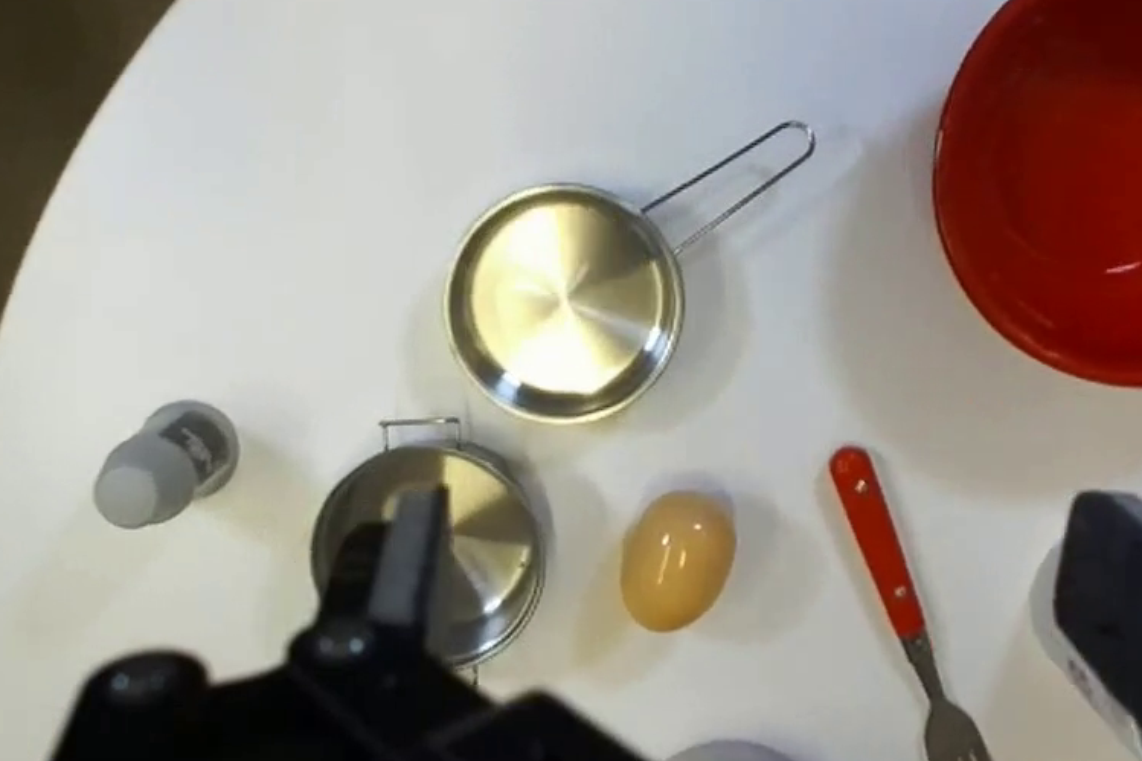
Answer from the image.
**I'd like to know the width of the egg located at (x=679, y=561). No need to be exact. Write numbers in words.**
Five centimetres

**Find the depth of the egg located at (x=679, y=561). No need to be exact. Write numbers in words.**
Forty-nine centimetres

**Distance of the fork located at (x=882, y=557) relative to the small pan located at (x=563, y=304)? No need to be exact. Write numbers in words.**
Eighteen centimetres

